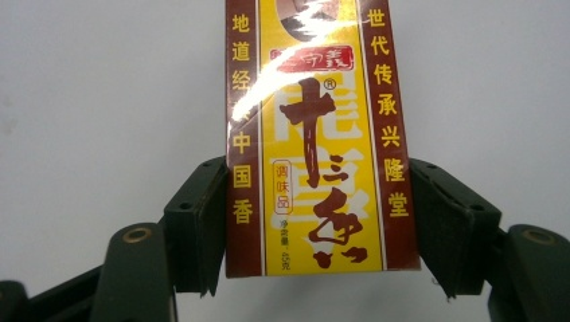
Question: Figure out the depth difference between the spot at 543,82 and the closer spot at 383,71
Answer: 5.8cm.

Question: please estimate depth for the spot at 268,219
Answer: 8.0cm.

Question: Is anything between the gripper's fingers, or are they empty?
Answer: There is an item between the fingers.

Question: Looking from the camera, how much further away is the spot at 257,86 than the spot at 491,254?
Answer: 2.6cm.

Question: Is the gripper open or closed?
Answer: Closed around an object

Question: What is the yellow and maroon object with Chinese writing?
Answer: A box of seasoning

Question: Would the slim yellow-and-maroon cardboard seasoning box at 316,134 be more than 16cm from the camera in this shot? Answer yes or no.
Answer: No.

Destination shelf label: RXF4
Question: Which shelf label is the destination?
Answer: RXF4

